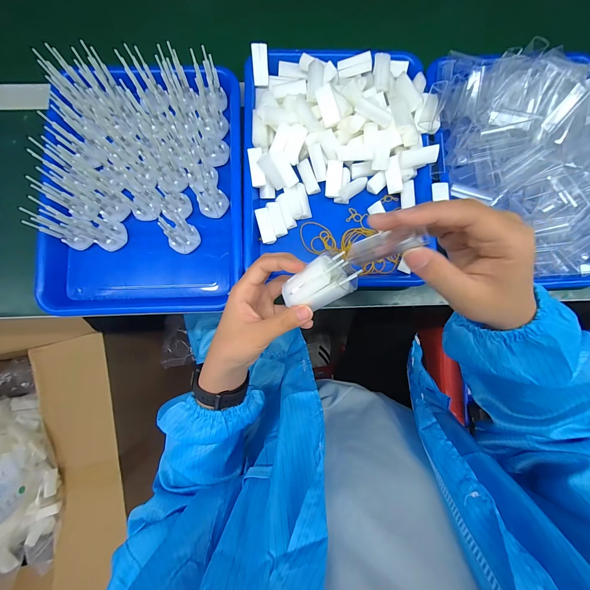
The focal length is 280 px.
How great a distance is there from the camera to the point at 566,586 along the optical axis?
6.61 inches

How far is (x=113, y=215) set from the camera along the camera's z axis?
36.0 cm

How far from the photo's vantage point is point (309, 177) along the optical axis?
0.379m

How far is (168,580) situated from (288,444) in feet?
0.416

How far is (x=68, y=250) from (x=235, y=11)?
0.853 metres

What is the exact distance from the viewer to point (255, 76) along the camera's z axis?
37.7 cm

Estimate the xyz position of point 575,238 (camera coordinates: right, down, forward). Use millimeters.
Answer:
(351, -71, 345)

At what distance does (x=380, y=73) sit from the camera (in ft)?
1.208

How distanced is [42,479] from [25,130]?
0.614 meters

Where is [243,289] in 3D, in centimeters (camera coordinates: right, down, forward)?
(-4.9, -0.6, 26.1)

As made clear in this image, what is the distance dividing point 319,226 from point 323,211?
2.2 centimetres

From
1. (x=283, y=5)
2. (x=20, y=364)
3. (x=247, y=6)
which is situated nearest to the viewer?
(x=20, y=364)

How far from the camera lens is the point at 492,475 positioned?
25.0 cm

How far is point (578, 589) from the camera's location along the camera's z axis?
163 millimetres

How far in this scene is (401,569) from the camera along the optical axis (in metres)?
0.182

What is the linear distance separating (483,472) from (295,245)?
1.042 ft

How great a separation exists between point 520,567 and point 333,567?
11.3 centimetres

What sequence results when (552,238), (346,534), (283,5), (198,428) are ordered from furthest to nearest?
(283,5) > (552,238) > (198,428) > (346,534)

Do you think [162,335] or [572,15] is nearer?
[162,335]

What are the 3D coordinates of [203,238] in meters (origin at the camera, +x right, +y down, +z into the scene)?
(-0.123, -0.076, 0.370)

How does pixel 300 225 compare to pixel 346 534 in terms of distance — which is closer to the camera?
pixel 346 534

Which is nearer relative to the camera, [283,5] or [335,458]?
[335,458]

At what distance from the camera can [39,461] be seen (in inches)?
20.79
